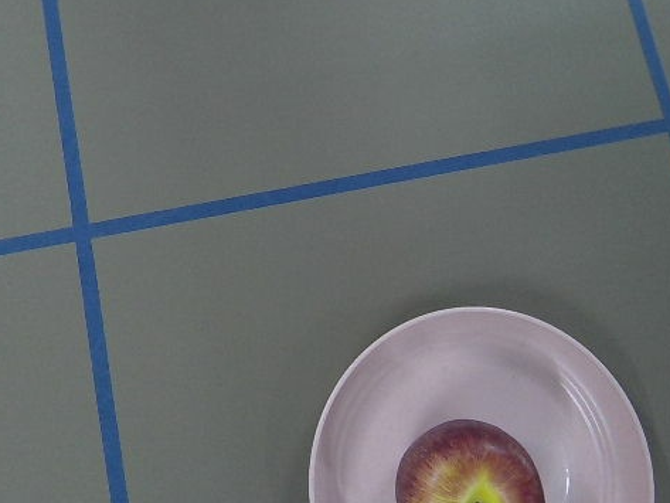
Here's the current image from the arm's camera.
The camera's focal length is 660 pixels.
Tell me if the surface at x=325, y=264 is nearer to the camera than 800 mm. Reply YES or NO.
YES

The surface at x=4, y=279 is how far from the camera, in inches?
About 16.2 in

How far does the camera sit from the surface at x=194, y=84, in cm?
About 44.0 cm

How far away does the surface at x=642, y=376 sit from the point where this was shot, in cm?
About 42.5 cm

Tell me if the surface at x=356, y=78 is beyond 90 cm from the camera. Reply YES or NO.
NO

